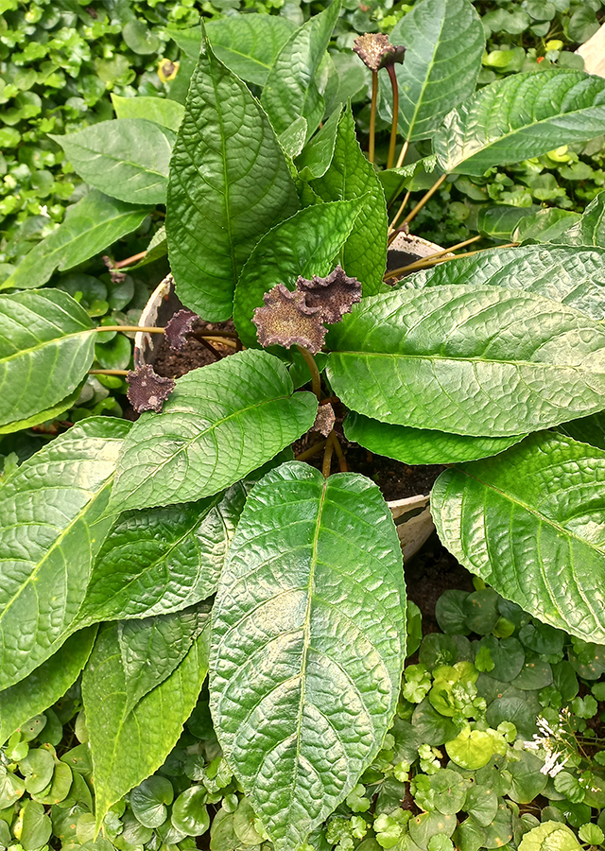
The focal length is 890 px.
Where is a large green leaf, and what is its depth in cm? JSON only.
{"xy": [221, 187], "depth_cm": 51.4}
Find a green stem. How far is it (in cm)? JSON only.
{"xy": [395, 116], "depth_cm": 63.1}
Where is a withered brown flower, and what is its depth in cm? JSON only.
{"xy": [378, 50], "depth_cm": 56.8}
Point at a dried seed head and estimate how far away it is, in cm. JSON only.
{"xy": [288, 321], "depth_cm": 49.2}
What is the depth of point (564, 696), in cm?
63.6
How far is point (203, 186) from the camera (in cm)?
51.2
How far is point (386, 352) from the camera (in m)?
0.52
